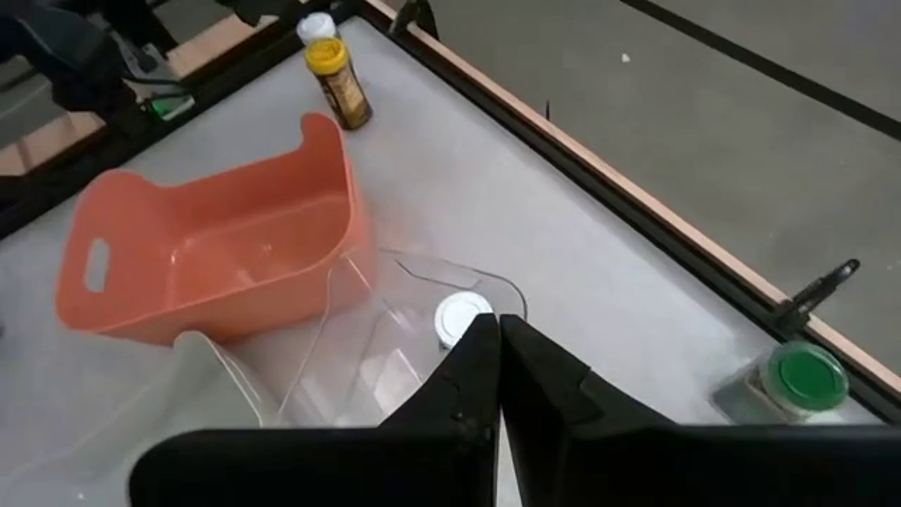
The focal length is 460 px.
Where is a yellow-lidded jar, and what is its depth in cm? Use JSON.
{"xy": [327, 54], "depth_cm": 50.6}
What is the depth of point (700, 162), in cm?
146.6
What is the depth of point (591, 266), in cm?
46.6
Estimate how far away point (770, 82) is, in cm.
157.4
